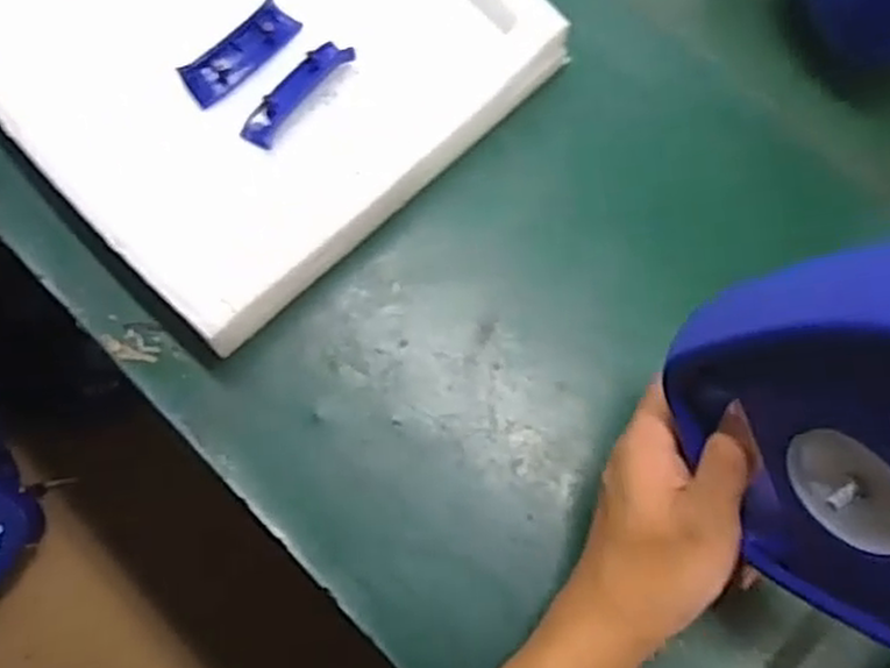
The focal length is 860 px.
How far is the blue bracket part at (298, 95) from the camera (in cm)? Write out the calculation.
Edge pixels: (338, 47), (248, 142)
Actual span: about 8.0 cm
Span in the image = sqrt((338 - 248)^2 + (142 - 47)^2) = 131 px
Distance = focal length * actual span / span in the image = 860 * 8.0 / 131 = 52.5 cm
